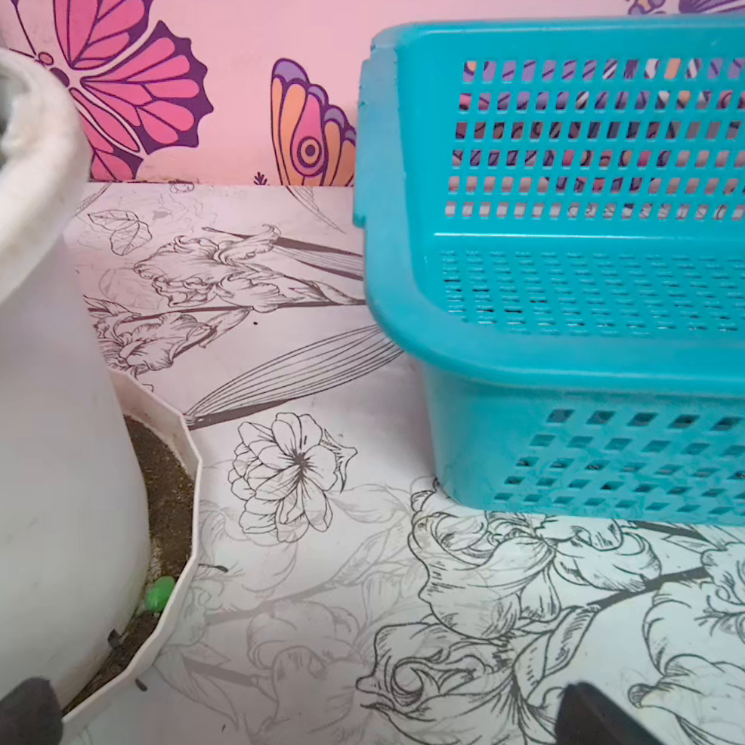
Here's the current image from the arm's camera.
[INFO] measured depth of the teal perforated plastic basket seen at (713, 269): 30 cm.
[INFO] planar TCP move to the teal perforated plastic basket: Right by 24 cm, up by 3 cm.
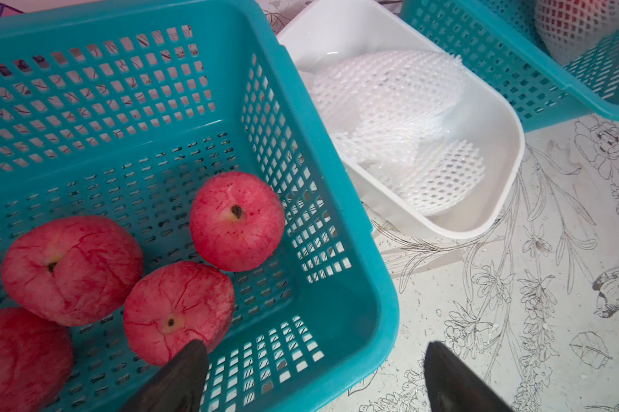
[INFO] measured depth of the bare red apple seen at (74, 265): 16 cm.
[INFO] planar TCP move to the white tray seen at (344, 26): Right by 3 cm, up by 12 cm.
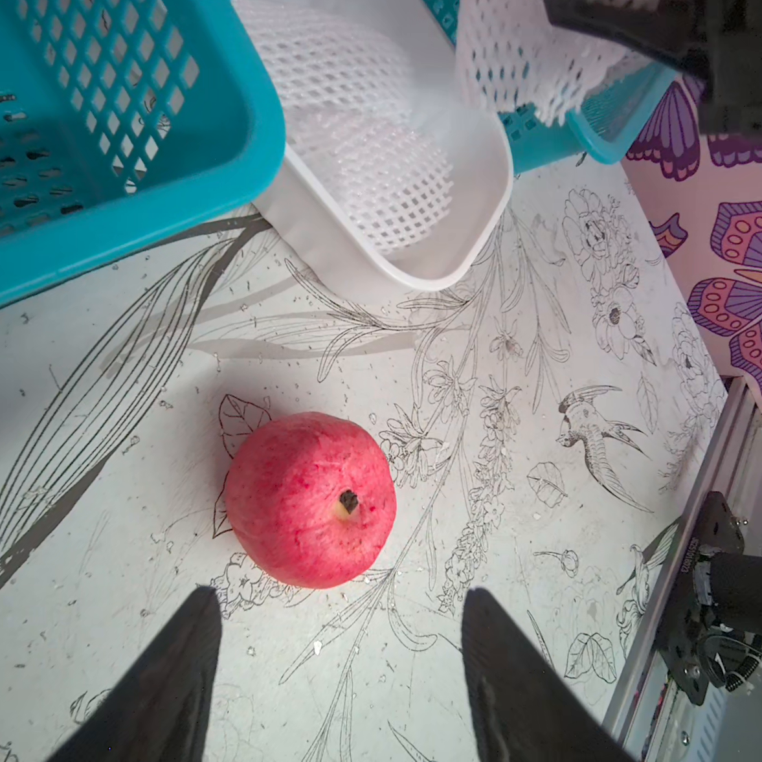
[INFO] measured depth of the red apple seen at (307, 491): 17 cm.
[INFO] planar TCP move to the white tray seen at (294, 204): Left by 3 cm, up by 6 cm.
